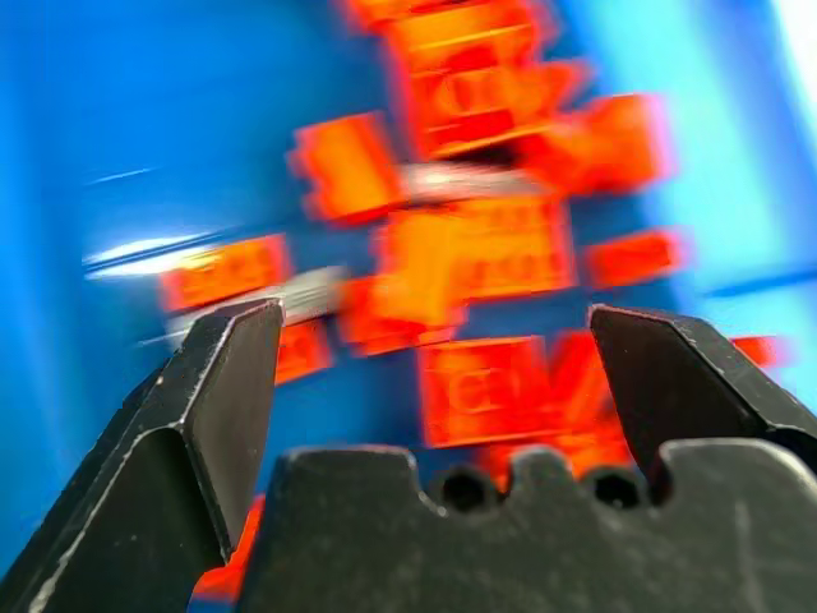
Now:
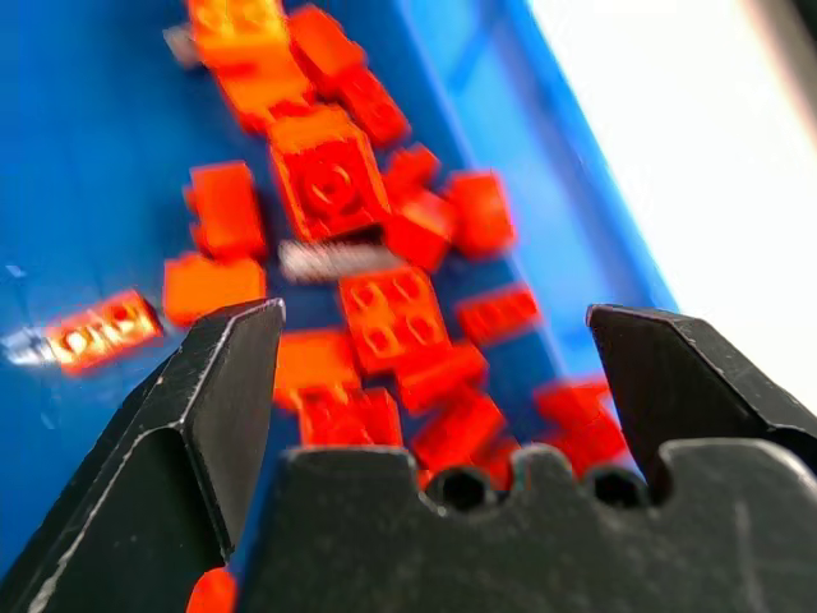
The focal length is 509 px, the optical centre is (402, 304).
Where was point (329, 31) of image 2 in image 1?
out of view
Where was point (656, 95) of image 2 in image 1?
out of view
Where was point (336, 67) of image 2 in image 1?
out of view
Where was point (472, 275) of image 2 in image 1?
[616, 205]
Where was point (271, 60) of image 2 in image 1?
out of view
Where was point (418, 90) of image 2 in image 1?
out of view
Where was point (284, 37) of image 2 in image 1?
out of view
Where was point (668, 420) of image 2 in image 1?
on the gripper
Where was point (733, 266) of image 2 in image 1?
out of view
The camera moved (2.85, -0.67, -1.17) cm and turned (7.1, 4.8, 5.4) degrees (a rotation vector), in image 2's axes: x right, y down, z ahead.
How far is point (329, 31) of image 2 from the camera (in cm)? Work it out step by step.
Match in image 1: out of view, so can't triangulate
Estimated depth ~ 19.8 cm
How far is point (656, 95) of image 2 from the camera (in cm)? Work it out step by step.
Match in image 1: out of view, so can't triangulate
Estimated depth ~ 23.4 cm
